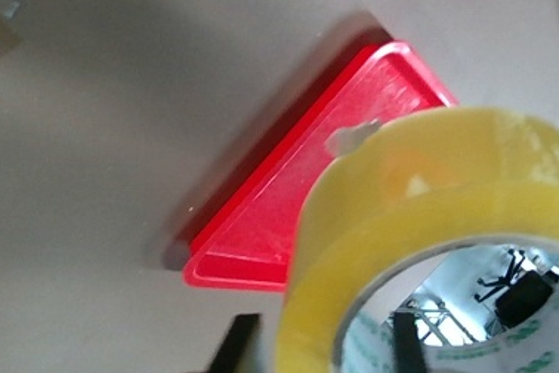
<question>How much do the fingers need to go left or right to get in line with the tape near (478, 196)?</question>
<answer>right: 42 millimetres</answer>
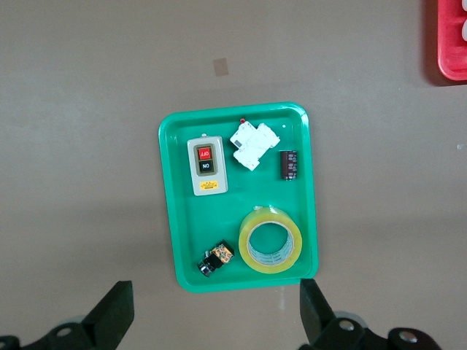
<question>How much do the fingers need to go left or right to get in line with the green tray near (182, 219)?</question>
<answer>left: 89 millimetres</answer>
